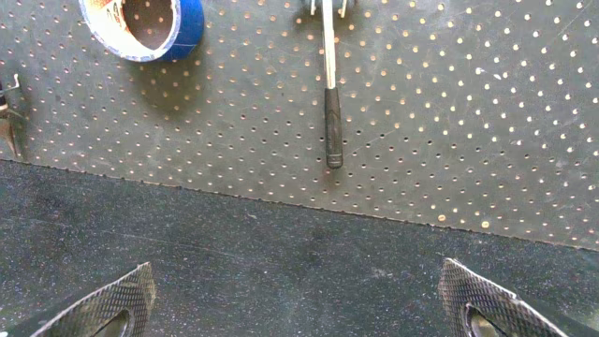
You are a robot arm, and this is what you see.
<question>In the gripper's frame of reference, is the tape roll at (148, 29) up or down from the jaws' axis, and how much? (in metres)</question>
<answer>For the arm to point straight at the tape roll at (148, 29), its up/down shift in the gripper's frame is 0.054 m up.</answer>
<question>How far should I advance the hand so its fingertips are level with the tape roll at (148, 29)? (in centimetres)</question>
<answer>The remaining forward travel before the fingers are even with the tape roll at (148, 29) is 27.4 cm.</answer>
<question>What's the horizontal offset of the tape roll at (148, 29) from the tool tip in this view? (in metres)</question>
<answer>Compared with the fingertips, the tape roll at (148, 29) sits off to the side by 0.161 m left.</answer>
